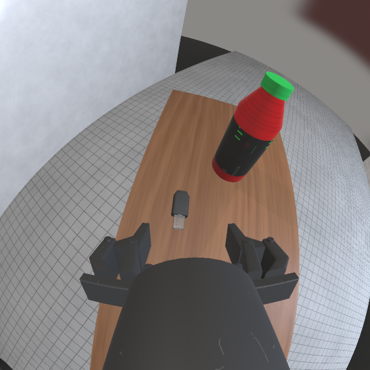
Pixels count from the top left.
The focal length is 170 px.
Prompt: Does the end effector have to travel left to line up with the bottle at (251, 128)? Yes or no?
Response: No.

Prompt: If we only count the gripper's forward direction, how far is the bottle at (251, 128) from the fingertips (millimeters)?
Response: 44

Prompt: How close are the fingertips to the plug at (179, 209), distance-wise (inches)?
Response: 2.4

